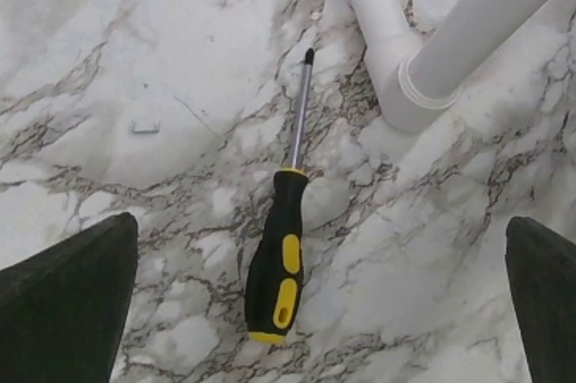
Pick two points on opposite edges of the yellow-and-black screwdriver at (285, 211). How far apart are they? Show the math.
Real size ~ 15.9 cm
Edges: (264, 342), (313, 50)
Size in pixels = sqrt((313 - 264)**2 + (342 - 50)**2) = 296 px
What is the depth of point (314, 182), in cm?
33.0
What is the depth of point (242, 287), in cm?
30.8
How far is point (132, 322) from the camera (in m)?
0.29
